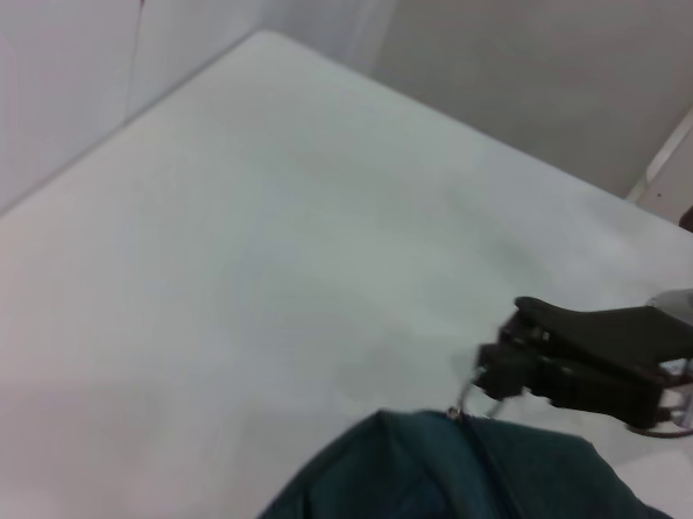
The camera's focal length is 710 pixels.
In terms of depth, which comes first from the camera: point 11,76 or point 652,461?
Point 11,76

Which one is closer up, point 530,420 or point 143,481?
Point 143,481

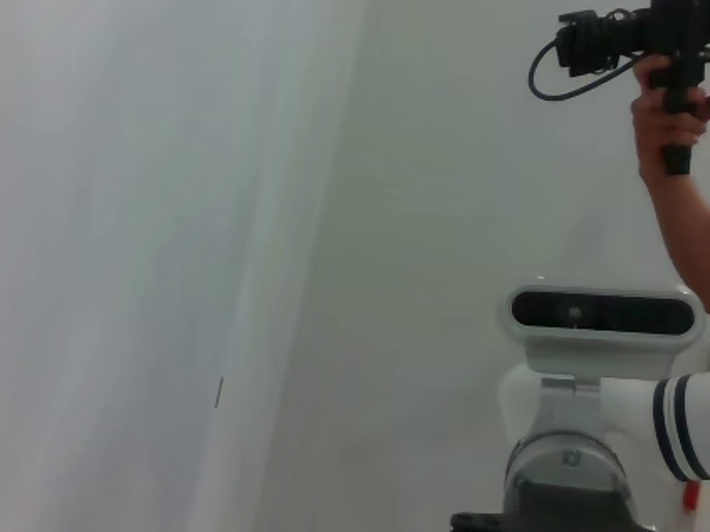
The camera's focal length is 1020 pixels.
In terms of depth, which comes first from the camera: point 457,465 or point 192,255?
Point 192,255

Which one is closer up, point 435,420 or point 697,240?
Point 697,240

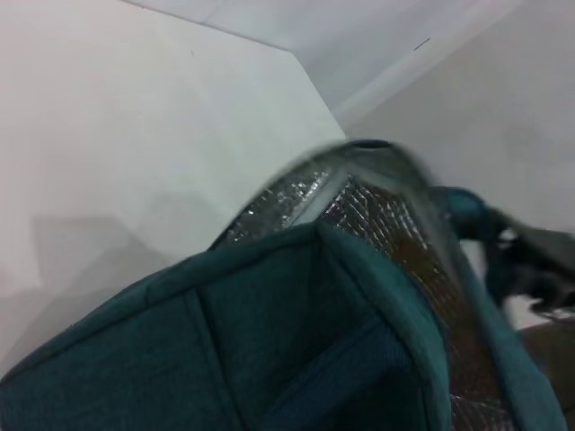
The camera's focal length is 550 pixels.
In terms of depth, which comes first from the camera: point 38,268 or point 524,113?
Point 38,268

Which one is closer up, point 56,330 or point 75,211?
Point 56,330

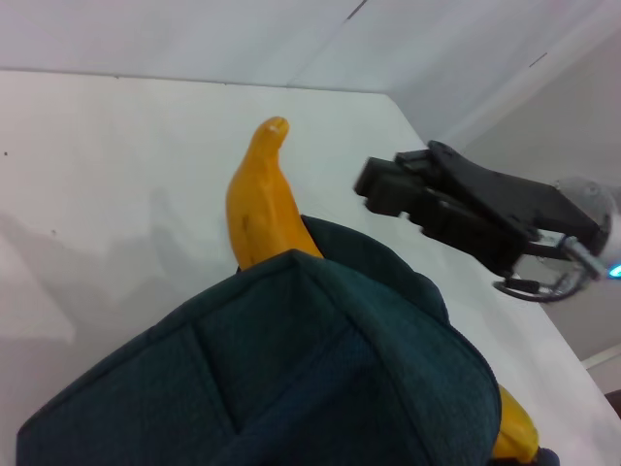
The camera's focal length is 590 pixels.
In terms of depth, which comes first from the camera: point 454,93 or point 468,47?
Point 468,47

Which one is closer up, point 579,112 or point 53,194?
Point 53,194

